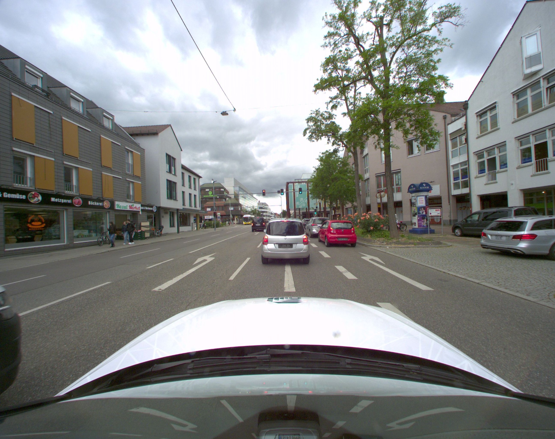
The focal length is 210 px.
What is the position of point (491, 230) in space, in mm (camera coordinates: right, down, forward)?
(8283, 490, 8202)

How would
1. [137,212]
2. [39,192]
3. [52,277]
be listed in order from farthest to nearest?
[137,212]
[39,192]
[52,277]

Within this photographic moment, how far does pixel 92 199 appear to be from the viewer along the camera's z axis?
15077 millimetres

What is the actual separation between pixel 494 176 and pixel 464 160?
298 centimetres

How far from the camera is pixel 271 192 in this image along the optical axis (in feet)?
115

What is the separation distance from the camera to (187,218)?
1447 inches

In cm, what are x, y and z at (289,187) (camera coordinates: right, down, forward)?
(258, -953, 6506)

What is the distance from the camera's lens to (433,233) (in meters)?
16.6

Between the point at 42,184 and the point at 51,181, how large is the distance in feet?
1.76

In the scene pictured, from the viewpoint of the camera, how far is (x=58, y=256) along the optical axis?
415 inches

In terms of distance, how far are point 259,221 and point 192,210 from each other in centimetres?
1459

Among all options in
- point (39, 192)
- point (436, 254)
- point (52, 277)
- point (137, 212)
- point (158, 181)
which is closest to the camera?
point (52, 277)

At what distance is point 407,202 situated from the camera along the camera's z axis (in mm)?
26119

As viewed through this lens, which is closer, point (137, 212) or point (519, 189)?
point (519, 189)

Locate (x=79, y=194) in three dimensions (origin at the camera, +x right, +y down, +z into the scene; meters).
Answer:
(-13.69, -1.58, 14.09)

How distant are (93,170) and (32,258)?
7.29 m

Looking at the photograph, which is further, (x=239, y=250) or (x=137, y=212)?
(x=137, y=212)

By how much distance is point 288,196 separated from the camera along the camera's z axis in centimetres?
6494

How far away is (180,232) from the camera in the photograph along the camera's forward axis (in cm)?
3108

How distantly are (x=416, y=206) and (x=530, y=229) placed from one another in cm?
1022

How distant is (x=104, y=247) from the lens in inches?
549

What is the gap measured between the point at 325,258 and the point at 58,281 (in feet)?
26.6

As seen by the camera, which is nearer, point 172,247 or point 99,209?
point 172,247
